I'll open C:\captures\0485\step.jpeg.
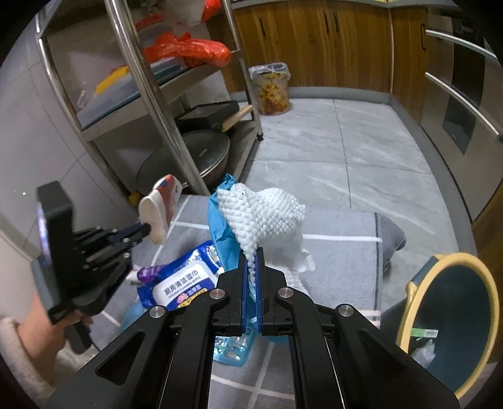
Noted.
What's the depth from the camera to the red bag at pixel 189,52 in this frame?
336 millimetres.
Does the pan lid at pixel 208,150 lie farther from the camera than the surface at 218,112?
No.
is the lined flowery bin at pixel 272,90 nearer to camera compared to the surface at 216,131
No.
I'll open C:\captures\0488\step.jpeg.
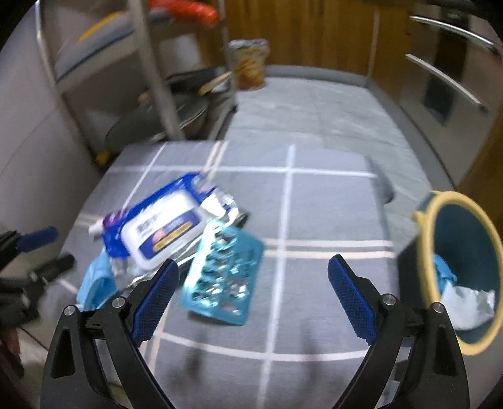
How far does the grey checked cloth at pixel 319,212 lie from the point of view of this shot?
245 millimetres.
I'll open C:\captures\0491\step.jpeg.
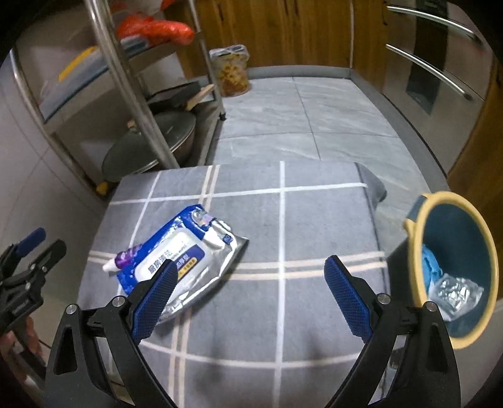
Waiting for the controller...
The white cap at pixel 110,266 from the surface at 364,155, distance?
817 millimetres.
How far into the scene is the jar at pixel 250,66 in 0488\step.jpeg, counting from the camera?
937 millimetres.
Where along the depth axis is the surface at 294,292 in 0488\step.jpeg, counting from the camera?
189 millimetres.
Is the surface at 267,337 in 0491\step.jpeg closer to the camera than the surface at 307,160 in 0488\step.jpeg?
Yes.
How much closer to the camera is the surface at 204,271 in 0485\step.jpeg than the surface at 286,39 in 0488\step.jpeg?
691 millimetres.
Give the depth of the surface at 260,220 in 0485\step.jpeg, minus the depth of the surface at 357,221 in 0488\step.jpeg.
-102 millimetres.
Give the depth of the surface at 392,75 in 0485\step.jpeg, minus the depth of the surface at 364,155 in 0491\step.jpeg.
175 millimetres.
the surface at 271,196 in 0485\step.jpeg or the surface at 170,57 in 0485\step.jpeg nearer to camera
The surface at 271,196 in 0485\step.jpeg.
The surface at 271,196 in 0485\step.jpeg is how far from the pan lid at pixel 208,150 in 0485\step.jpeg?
439 millimetres.
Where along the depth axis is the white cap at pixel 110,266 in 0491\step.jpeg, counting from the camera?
239 millimetres.
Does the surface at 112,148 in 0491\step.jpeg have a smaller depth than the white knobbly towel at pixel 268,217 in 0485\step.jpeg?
No.
